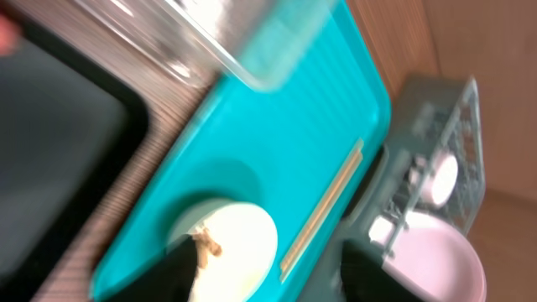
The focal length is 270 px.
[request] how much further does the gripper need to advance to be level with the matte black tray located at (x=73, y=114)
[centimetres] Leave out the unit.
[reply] 11.3
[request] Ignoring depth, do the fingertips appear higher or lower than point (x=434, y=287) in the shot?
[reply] higher
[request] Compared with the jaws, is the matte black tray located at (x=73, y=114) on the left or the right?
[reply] left
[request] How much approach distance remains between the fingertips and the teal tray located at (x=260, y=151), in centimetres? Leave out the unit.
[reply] 21.1
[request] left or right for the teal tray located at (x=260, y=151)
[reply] left
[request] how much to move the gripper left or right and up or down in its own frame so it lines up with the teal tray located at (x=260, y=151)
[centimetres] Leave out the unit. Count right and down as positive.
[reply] -1.0, 6.5
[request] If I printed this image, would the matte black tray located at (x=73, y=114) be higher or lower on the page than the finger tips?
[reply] higher
